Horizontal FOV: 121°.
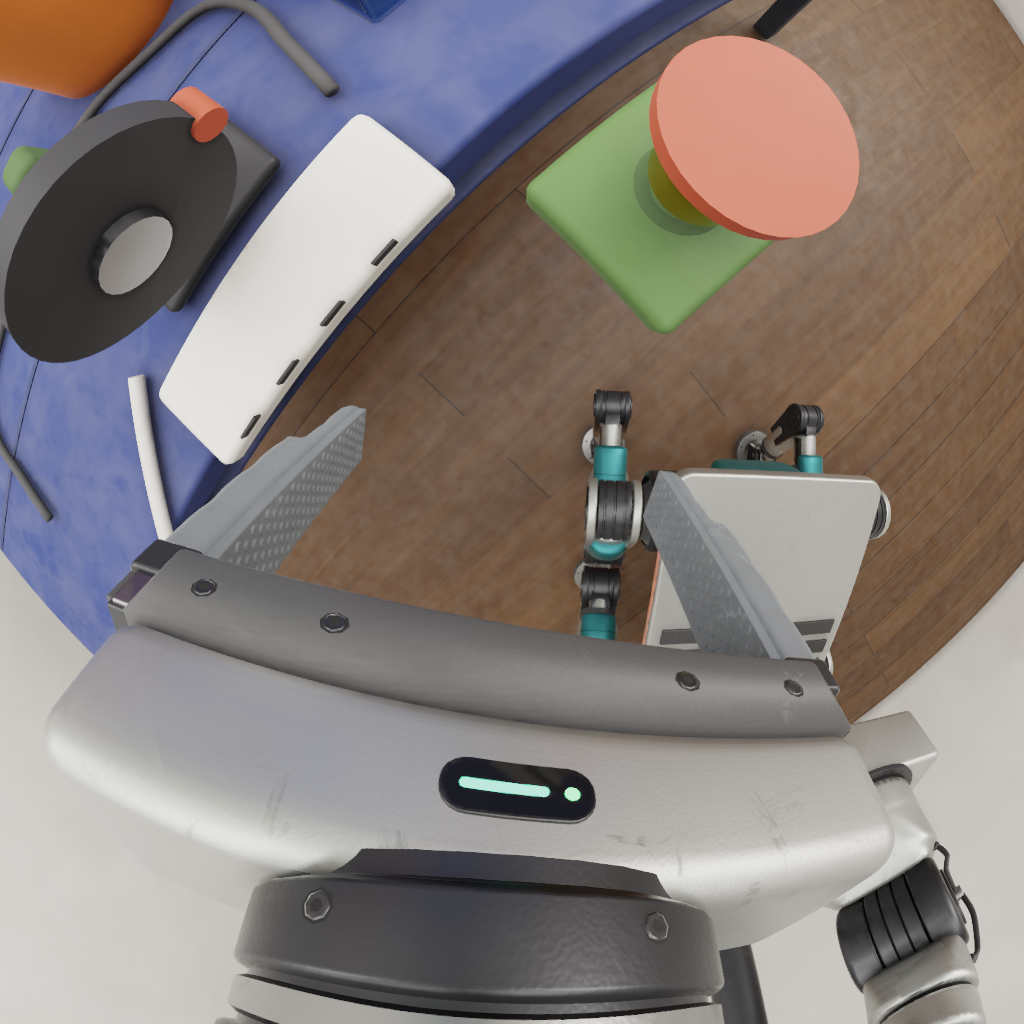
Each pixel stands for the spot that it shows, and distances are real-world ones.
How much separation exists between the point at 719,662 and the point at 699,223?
21.4cm

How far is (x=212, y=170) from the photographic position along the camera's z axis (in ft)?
0.577

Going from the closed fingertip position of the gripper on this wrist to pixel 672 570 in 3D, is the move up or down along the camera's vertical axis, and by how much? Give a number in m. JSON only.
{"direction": "down", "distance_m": 0.042}

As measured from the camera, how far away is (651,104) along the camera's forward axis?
0.127 m

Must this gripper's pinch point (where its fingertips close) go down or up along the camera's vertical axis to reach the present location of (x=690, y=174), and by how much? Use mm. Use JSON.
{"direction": "up", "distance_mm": 95}

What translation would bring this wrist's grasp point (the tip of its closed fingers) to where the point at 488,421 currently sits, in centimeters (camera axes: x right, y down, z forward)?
(-5.2, -18.3, 87.4)

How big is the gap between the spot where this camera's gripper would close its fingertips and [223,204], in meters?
0.231

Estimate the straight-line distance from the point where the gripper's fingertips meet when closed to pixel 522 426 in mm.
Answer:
893

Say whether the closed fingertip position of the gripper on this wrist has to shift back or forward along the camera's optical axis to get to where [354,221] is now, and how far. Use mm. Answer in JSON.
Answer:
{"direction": "forward", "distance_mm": 46}

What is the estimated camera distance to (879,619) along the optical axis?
50.67 inches

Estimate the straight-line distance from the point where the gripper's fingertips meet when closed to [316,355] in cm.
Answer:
25.9

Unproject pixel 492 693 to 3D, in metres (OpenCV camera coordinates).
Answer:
(-0.003, 0.026, 0.066)

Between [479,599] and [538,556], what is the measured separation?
0.203 metres

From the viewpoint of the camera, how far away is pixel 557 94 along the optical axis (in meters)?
0.281

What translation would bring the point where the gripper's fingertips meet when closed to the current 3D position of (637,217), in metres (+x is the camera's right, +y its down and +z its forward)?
(0.070, -0.142, 0.022)

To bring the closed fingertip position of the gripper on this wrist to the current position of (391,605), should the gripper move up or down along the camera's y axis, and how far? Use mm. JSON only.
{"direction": "down", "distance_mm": 36}

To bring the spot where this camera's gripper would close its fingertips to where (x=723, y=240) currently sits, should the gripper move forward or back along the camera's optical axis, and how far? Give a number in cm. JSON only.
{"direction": "forward", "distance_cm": 2.3}

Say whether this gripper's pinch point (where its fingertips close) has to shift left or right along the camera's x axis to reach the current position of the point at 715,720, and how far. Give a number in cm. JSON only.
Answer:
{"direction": "right", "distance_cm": 3.3}

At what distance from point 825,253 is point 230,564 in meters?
1.289

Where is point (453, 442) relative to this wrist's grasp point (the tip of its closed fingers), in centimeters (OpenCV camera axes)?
(-13.4, -13.9, 89.6)
